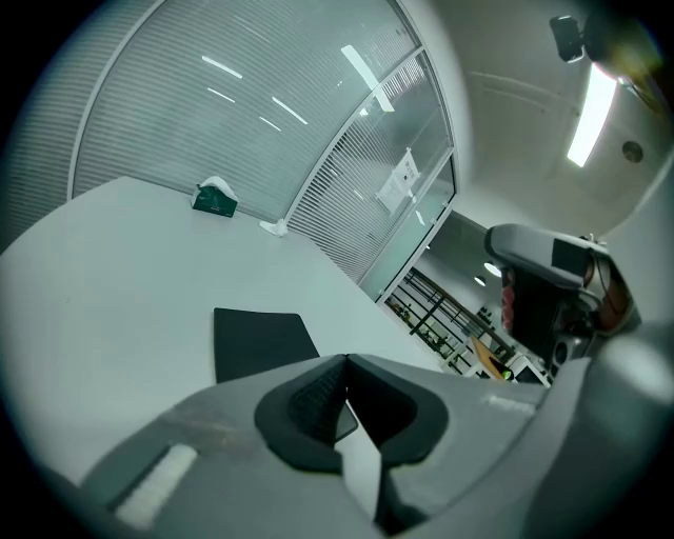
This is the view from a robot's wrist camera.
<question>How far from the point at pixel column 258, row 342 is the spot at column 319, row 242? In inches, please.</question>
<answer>approximately 35.3 in</answer>
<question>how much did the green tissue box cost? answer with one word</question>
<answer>unknown</answer>
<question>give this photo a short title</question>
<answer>gripper over a white table</answer>
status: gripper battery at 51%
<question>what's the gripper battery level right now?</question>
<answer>the gripper battery is at 51%.</answer>
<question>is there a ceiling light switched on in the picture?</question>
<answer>yes, a bright ceiling light is on.</answer>
